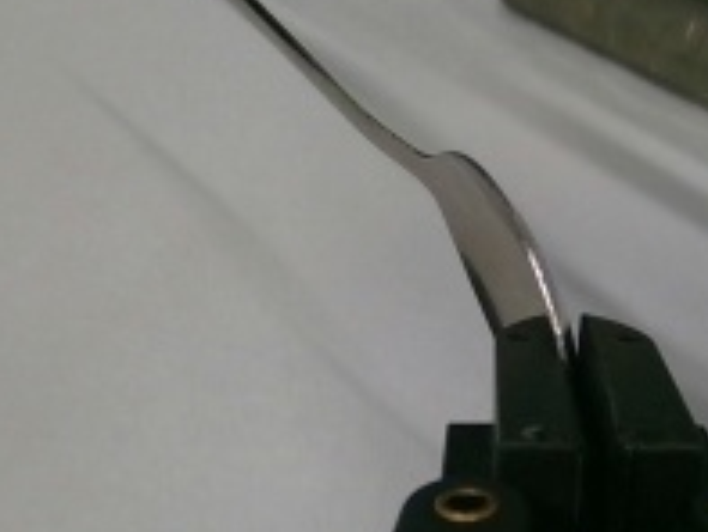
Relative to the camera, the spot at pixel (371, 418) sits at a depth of 16.4 cm.
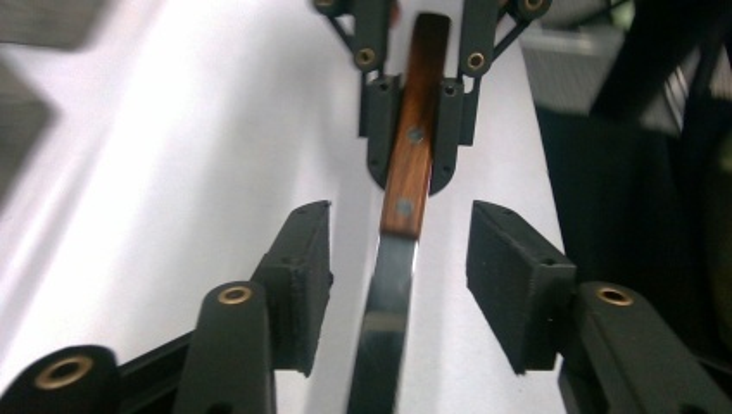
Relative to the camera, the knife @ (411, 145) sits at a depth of 13.1 cm.
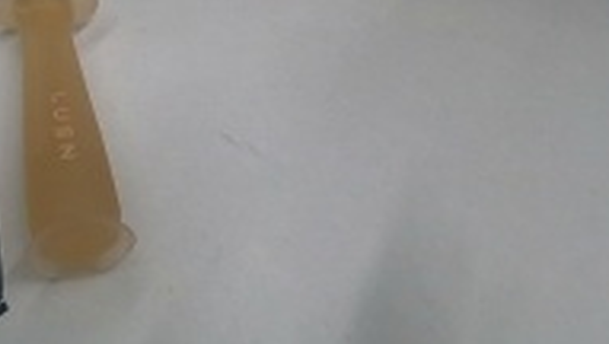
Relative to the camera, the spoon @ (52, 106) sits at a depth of 14.5 cm.
